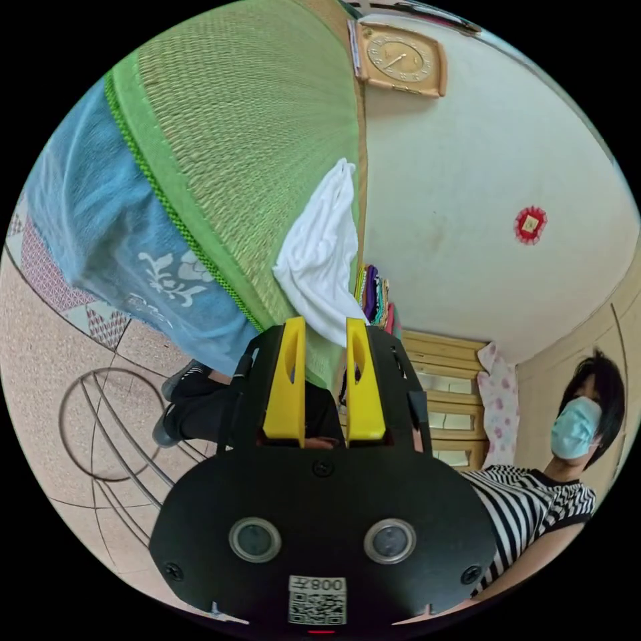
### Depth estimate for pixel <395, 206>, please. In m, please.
0.930 m

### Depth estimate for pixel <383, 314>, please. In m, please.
1.232 m

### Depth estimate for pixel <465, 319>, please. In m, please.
1.609 m

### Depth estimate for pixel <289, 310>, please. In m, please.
0.234 m

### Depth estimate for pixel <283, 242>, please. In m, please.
0.183 m

